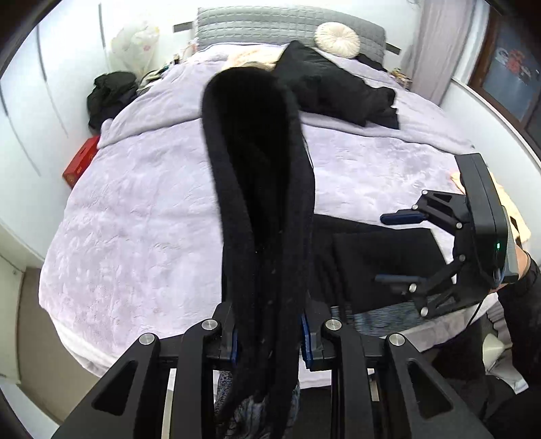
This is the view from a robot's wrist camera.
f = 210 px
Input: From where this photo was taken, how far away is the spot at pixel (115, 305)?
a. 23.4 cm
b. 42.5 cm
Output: a. 23.4 cm
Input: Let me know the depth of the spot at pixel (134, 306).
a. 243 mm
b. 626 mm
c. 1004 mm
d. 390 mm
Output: a. 243 mm
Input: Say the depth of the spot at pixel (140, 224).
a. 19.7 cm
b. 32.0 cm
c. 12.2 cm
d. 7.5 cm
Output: b. 32.0 cm
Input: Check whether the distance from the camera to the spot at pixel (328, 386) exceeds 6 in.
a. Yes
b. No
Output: a. Yes
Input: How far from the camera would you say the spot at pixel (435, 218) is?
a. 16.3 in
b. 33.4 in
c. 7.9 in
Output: c. 7.9 in
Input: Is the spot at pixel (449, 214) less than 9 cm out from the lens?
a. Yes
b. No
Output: b. No
